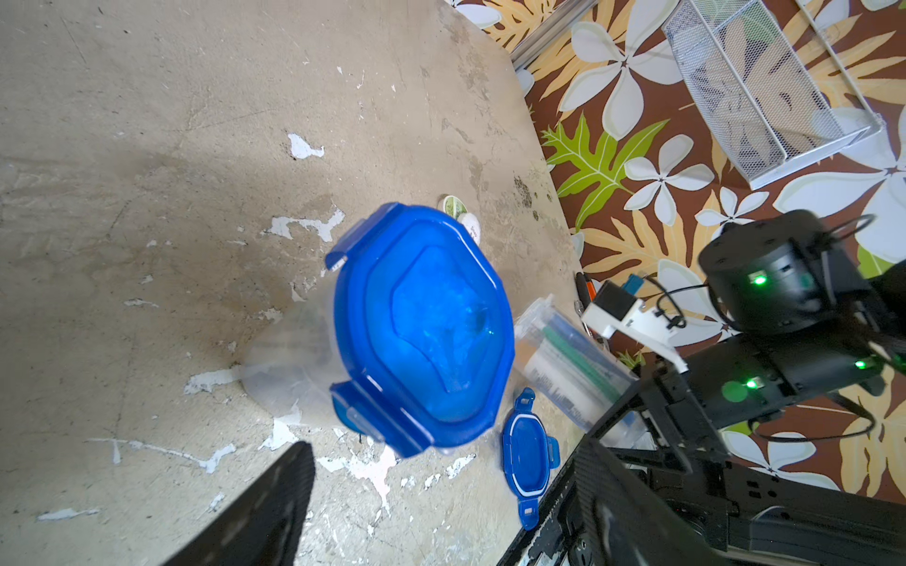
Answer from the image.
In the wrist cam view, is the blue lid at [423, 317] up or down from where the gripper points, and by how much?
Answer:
1.1 inches up
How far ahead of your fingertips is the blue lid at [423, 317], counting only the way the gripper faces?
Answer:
About 1.2 inches
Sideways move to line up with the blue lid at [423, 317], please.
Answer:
0.4 inches to the left
